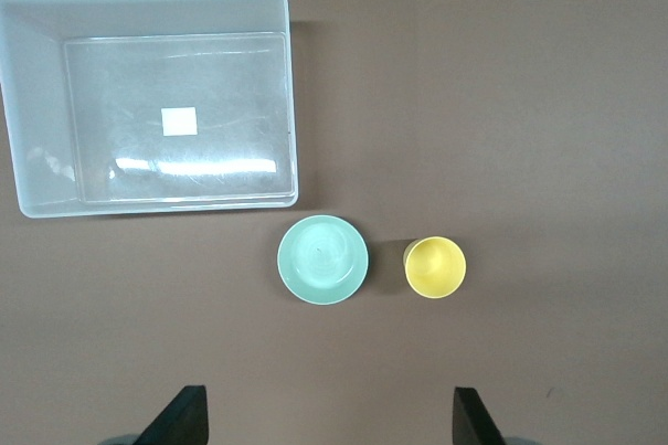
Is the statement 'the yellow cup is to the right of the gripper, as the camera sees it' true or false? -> true
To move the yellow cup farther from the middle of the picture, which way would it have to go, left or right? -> right
